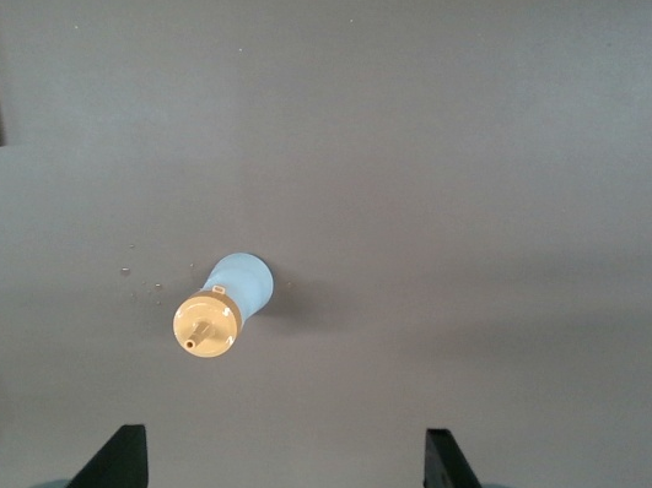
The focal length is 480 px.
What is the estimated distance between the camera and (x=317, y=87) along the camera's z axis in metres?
0.506

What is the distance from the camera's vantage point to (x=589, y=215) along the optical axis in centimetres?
51.7

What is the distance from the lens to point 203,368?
0.559 m

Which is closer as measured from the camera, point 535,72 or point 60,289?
point 535,72

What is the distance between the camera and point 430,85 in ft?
1.647

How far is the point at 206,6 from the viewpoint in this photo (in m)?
0.497

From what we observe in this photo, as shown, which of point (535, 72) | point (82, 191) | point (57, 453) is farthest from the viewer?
point (57, 453)

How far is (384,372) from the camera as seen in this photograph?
552 millimetres

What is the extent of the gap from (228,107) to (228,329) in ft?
0.827

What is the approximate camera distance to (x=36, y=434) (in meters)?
0.580

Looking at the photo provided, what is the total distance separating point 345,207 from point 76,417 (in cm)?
42.2

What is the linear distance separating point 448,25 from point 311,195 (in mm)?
223

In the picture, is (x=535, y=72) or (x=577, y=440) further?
(x=577, y=440)

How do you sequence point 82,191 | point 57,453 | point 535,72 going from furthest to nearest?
point 57,453, point 82,191, point 535,72

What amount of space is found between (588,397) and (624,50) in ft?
1.252

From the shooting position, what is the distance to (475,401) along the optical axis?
1.815 ft

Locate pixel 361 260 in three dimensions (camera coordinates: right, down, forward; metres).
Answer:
(0.040, 0.019, 0.533)

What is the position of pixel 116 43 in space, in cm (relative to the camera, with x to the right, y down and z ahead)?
(-22.2, -21.2, 50.5)

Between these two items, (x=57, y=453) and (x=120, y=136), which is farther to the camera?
(x=57, y=453)

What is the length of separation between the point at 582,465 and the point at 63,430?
0.642 m

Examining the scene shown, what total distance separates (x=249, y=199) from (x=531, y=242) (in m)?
0.313

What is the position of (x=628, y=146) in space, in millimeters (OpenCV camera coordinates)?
(318, -103, 505)

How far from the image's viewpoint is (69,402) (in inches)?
22.50
